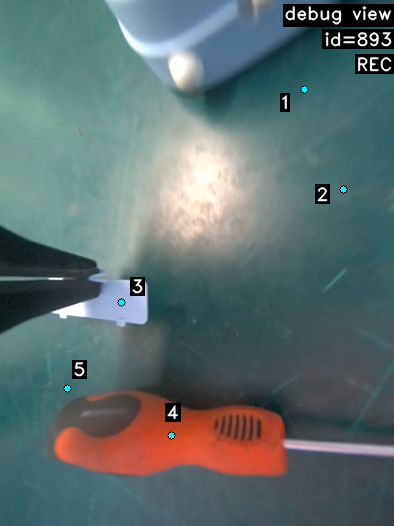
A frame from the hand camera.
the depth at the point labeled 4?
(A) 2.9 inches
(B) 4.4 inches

(A)

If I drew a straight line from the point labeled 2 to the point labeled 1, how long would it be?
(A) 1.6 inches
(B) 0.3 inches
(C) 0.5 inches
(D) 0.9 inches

(A)

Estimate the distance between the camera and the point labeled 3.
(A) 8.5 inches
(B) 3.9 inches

(B)

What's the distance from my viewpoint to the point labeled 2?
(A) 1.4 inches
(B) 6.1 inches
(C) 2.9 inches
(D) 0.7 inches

(C)

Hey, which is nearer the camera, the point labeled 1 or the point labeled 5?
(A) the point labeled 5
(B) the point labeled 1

(B)

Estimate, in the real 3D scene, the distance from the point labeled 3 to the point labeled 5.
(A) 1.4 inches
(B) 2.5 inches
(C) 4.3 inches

(B)

